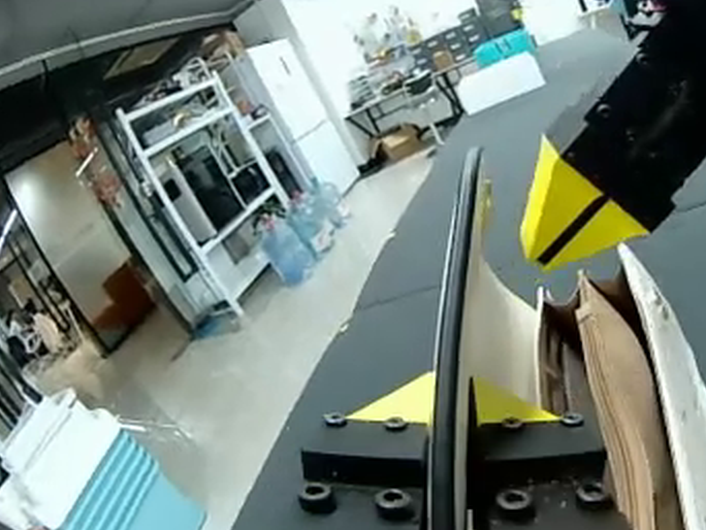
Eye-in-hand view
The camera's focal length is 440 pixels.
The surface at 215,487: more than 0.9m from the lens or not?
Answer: Yes.
